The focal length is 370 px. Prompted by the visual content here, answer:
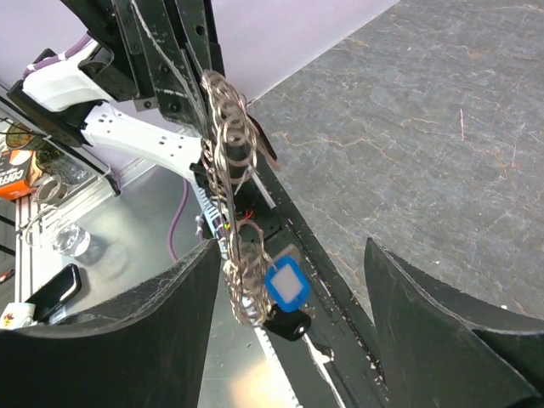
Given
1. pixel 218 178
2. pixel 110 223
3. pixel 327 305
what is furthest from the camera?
pixel 110 223

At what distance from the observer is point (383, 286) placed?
0.373ft

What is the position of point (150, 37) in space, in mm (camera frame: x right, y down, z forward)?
(-87, -119, 267)

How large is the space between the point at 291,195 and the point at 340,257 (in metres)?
0.16

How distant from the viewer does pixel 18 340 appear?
44mm

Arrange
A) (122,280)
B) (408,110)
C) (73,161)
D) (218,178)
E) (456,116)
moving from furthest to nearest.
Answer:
(73,161), (122,280), (408,110), (456,116), (218,178)

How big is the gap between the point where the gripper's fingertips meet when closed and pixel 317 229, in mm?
467

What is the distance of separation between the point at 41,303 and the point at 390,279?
85.3 cm

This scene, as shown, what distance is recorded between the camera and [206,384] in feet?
1.81

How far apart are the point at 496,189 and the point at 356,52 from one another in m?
0.44

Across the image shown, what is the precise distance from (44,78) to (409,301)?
0.57 m

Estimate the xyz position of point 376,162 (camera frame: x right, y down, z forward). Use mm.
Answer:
(184, -72, 628)

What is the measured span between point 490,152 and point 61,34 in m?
0.76

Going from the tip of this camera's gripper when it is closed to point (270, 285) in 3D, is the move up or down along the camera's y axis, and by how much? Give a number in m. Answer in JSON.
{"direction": "down", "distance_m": 0.026}

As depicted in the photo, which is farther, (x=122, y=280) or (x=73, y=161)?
(x=73, y=161)

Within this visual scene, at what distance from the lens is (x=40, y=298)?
778 millimetres

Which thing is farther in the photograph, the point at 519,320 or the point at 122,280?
the point at 122,280

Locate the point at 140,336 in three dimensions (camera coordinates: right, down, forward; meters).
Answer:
(-0.026, 0.026, 0.074)

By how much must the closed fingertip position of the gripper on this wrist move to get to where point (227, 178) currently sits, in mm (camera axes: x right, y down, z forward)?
(-29, -30, 22)

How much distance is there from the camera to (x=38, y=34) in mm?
659

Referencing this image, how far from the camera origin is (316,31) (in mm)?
861

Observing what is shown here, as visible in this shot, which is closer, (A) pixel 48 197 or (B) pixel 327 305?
(B) pixel 327 305

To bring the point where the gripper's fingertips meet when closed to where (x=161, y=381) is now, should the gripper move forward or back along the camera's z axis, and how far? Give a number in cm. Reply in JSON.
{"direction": "back", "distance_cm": 6.5}

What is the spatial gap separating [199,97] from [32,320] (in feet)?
2.34

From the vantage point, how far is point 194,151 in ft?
1.93

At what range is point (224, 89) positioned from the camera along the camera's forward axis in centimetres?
19.5

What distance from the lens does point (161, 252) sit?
72.2 cm
